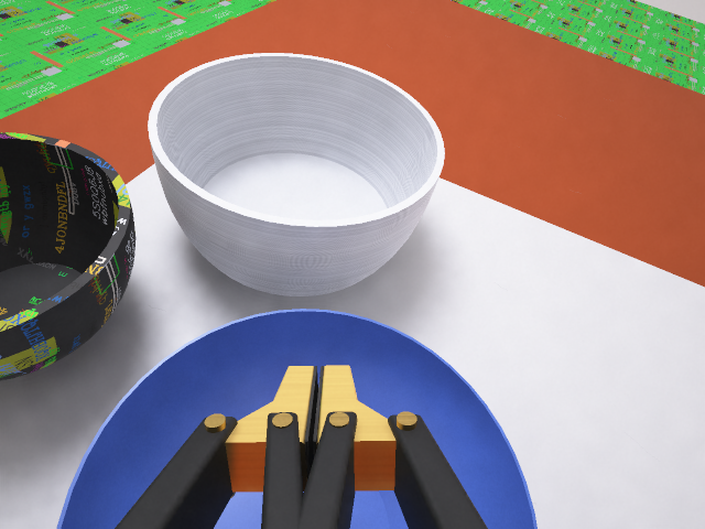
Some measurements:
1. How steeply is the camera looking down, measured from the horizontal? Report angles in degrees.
49
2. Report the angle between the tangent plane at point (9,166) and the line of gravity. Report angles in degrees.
7
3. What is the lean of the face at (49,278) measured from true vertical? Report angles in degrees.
90
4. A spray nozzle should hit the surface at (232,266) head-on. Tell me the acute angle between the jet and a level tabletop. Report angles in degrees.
14
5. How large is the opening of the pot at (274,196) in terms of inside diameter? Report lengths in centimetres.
16.1
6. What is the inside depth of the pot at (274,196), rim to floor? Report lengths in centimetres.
7.2
